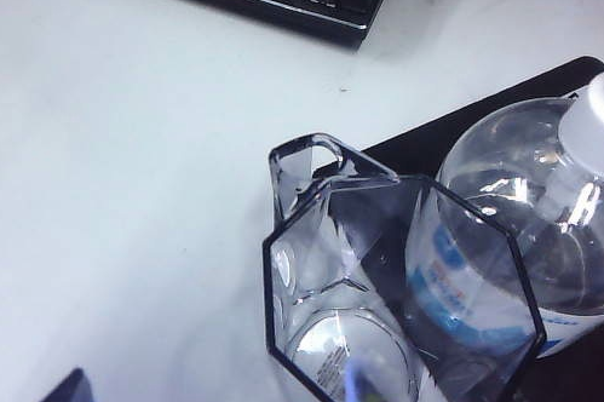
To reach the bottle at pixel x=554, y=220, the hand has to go right.
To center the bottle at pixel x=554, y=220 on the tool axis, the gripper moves 102 millimeters right and 33 millimeters down.
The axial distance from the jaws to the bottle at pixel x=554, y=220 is 87 millimeters.
